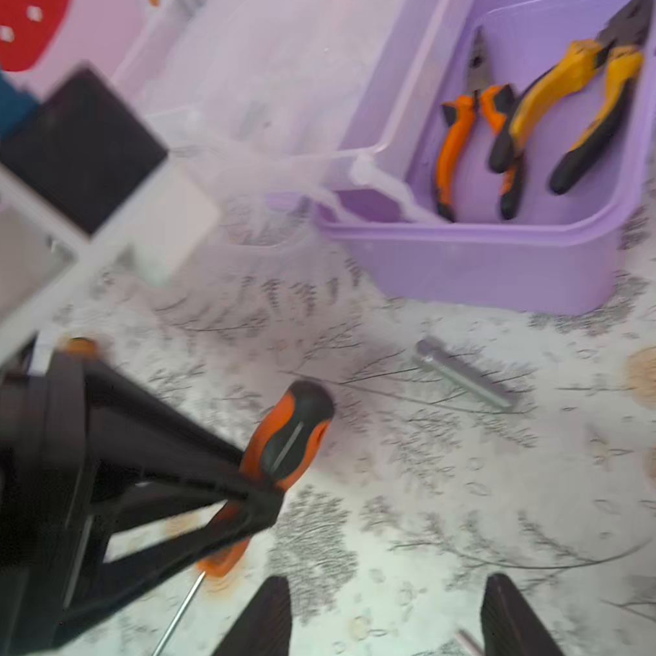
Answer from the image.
(1) Looking at the image, is the silver bolt at pixel (465, 375) to the left or to the right of the gripper's fingertips?
Solution: right
(2) Does the lilac box at pixel (497, 272) have to shift right or left so it's in the horizontal middle of the photo?
Solution: left
(3) In the image, is the silver bolt at pixel (465, 375) up or down from the lilac box at pixel (497, 272)?
Solution: down
